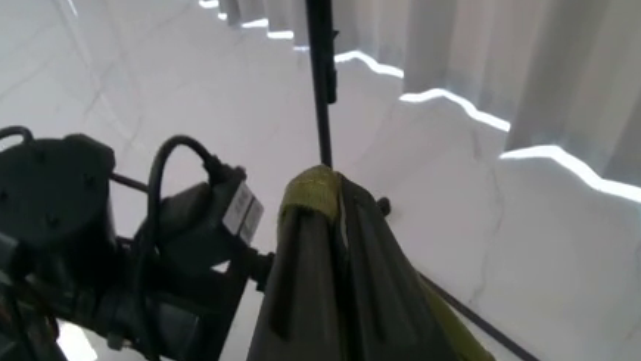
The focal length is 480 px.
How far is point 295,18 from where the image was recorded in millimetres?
1855

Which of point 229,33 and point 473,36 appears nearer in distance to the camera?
point 473,36

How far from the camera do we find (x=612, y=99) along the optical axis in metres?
1.195

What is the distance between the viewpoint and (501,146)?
4.715 ft

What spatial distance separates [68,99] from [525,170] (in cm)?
164.8

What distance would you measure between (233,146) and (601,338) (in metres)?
1.114

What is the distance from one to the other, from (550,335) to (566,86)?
0.630m

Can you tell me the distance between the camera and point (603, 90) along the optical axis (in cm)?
120.4

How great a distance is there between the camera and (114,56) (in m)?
2.018

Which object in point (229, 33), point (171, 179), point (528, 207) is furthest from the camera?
point (229, 33)

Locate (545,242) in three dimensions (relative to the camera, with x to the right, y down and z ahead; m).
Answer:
(0.548, 0.152, 1.189)

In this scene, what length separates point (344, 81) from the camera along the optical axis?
1.733 meters

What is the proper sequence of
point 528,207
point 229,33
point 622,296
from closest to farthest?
point 622,296
point 528,207
point 229,33

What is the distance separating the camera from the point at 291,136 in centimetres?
155.6

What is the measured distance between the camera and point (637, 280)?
1.100m

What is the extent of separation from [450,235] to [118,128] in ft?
3.860

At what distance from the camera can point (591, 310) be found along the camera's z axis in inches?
41.51

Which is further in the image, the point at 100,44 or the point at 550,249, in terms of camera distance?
the point at 100,44

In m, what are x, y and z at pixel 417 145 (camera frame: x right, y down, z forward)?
(0.290, -0.106, 1.473)

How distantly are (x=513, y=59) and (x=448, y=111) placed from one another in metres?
0.274

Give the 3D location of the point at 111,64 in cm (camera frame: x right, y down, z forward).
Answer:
(-88.9, -49.4, 198.0)

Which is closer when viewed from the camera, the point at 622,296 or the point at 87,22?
the point at 622,296

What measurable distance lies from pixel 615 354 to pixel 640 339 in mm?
69
